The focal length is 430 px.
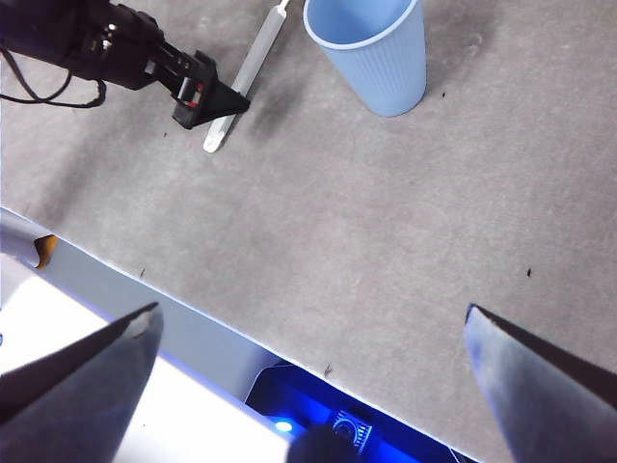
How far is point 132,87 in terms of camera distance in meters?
0.354

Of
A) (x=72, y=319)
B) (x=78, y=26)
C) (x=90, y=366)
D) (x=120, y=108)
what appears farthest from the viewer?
(x=120, y=108)

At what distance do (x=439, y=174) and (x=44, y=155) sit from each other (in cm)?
49.7

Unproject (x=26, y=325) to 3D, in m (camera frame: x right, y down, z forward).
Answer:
(-0.316, 0.104, 0.476)

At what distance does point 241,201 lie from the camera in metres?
0.418

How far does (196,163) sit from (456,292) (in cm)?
29.1

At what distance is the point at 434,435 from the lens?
0.294 m

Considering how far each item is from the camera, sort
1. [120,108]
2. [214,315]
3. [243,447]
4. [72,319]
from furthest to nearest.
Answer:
[120,108]
[72,319]
[214,315]
[243,447]

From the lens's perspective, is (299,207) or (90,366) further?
(299,207)

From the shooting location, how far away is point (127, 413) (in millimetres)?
95

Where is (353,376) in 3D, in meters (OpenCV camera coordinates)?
(0.028, 0.110, 0.326)

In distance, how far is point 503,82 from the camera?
352mm

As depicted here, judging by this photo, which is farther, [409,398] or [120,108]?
[120,108]

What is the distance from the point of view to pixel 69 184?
0.523 metres

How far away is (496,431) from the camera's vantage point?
28.1cm

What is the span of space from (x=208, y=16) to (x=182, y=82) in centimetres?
20.4

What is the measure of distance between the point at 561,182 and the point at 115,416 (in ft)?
1.047

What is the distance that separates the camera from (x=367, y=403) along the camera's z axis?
0.319m

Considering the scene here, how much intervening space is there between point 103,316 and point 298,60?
0.331 meters

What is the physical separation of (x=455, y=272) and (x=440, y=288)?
0.017 meters

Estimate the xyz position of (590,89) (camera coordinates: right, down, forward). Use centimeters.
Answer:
(20.4, -10.5, 32.4)

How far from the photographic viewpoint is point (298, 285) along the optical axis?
36.7 centimetres

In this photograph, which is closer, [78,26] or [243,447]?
[78,26]
